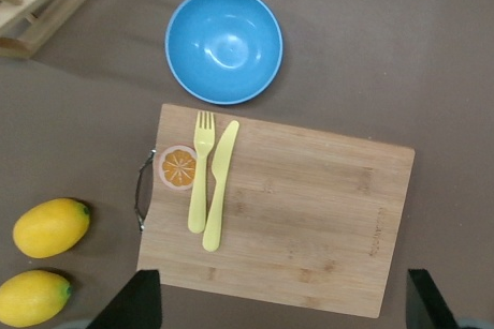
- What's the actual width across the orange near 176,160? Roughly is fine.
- around 48 mm
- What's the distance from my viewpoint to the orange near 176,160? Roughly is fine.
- around 529 mm
